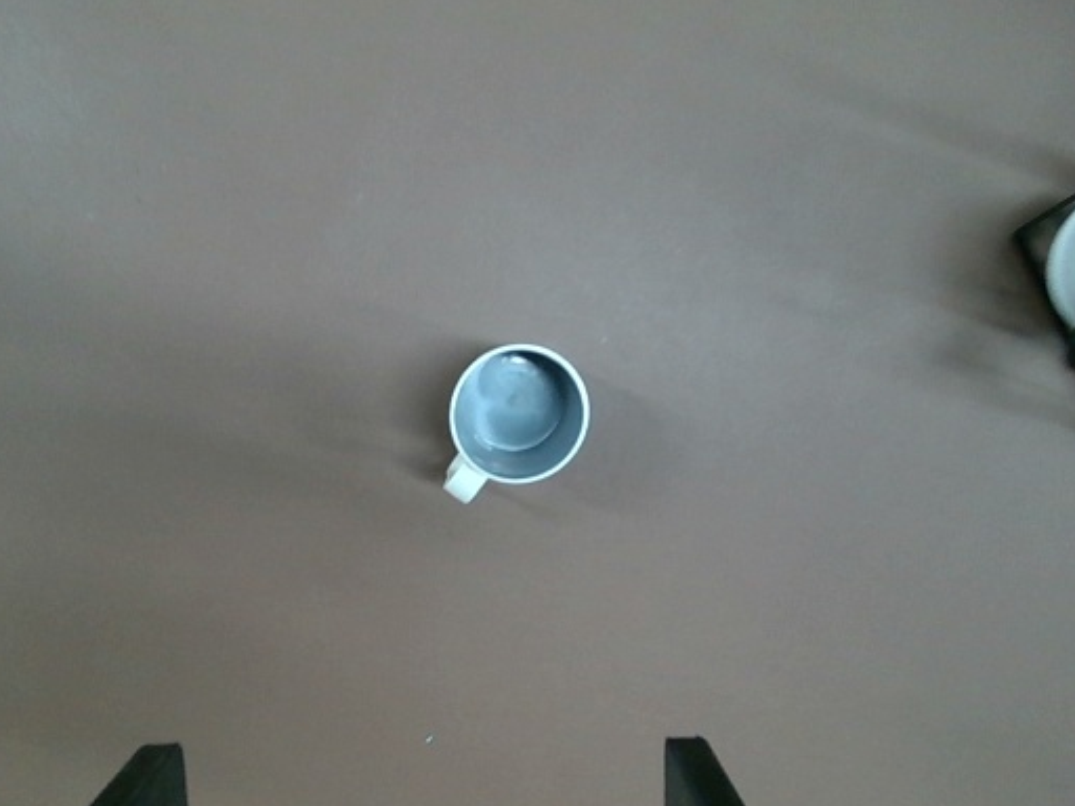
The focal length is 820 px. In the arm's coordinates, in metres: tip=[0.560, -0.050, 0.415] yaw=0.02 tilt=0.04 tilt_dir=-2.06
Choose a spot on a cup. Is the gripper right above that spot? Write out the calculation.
Cup: at (521, 399)
Going straight down, the gripper lands at: (470, 466)
Error right in the picture ≈ 0.035 m
Error up in the picture ≈ 0.036 m
Picture right, in the arm's axes = (cos(yaw), sin(yaw)) = (cos(0.02), sin(0.02)) = (1.000, 0.020)
Picture up, in the arm's axes = (-sin(yaw), cos(yaw)) = (-0.020, 1.000)
Move = error right × picture right + error up × picture up = 0.035 × (1.000, 0.020) + 0.036 × (-0.020, 1.000) = (0.034, 0.037) m
Target = tip + move = (0.560, -0.050) + (0.034, 0.037) = (0.594, -0.013) m
Distance to move = √(0.034² + 0.037²) = 0.050 m
Lined up (within 0.02 m)? 0.050 ≥ 0.02, so no
